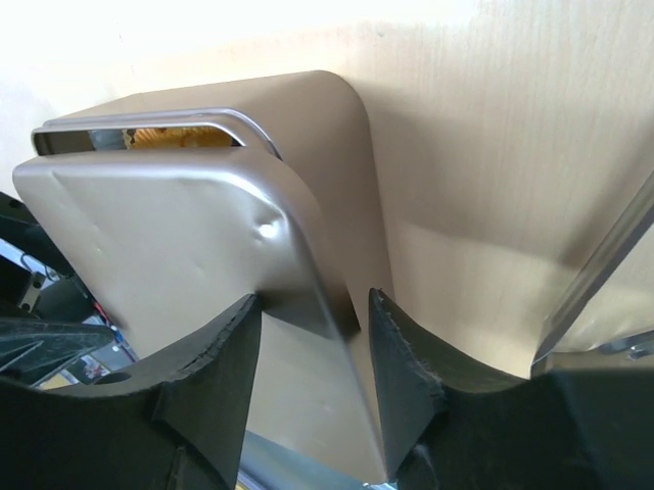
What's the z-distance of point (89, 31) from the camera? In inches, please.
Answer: 8.4 inches
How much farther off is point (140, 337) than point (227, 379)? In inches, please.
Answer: 5.6 inches
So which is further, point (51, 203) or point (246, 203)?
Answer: point (51, 203)
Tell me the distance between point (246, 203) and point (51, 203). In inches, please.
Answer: 4.9 inches
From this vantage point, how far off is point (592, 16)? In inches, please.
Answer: 4.0 inches
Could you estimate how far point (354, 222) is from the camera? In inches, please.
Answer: 5.9 inches
